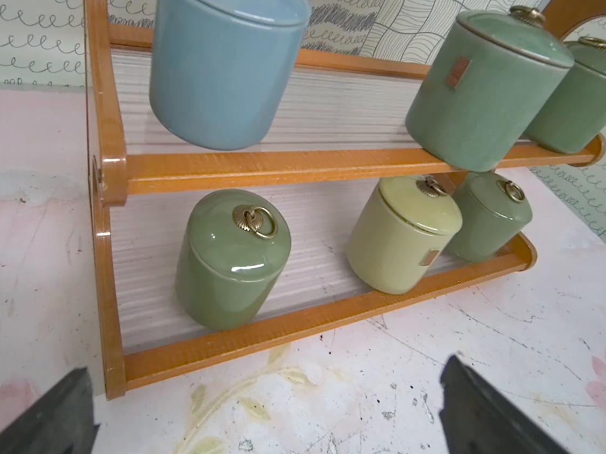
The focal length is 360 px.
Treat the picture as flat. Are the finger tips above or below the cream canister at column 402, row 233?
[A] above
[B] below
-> B
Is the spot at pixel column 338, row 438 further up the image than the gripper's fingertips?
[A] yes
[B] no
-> B
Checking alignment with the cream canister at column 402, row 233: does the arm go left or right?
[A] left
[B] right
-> B
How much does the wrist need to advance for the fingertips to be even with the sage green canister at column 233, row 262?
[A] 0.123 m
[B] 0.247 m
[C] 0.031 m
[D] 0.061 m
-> A
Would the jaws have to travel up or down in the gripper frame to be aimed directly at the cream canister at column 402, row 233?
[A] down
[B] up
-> A
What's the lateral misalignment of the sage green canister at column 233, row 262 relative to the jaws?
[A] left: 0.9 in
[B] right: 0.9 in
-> A
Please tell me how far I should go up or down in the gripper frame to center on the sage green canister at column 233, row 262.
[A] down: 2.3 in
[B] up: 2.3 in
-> A
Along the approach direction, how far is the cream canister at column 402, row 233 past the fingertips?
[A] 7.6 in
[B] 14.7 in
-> A
